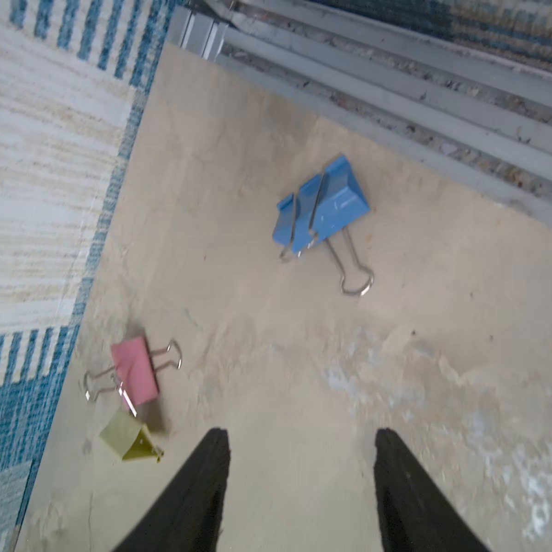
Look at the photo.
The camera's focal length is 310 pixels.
What's the left-right separation from the fingertips to the blue binder clip near 316,213? Measure in mm. Reply in plain English.
=> 7 mm to the right to line up with the blue binder clip near 316,213.
in gripper-cam coordinates, is the blue binder clip near 316,213 an up move or a down move? Tell me briefly.
=> Up, in the image.
How far ahead, along the approach direction, is the blue binder clip near 316,213 from the gripper fingers? Measure in mm. Tell me briefly.
=> 101 mm ahead.
